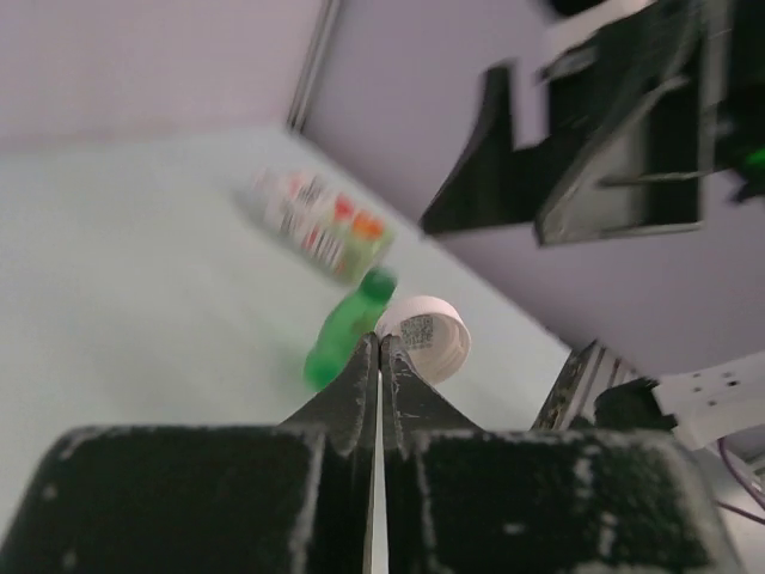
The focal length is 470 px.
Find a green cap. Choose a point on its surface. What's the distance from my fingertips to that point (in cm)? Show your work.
Where the fingertips would meet: pixel (380, 346), depth ≈ 14.9 cm
Green cap: pixel (378, 284), depth ≈ 41.8 cm
Ahead = object depth − fingertip depth = 41.8 − 14.9 = 26.9 cm
Right of the fingertips ≈ -0.6 cm
Down from the fingertips ≈ -2.4 cm
Straight-line distance = √(ahead² + right² + down²) = √(26.9² + (-0.6)² + (-2.4)²) = 27.0 cm
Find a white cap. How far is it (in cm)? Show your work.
Position in the image: (432, 329)
Edges: (393, 301), (462, 364)
Size in pixels = √((462 − 393)² + (364 − 301)²) = 93 px
Real size ≈ 3.1 cm
Depth = focal length × real size ÷ size in pixels = 470 × 3.1 ÷ 93 = 15.7 cm
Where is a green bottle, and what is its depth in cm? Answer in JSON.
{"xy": [354, 317], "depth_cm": 43.4}
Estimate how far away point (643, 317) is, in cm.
76.2
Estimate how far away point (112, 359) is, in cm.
43.3
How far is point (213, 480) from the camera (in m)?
0.032
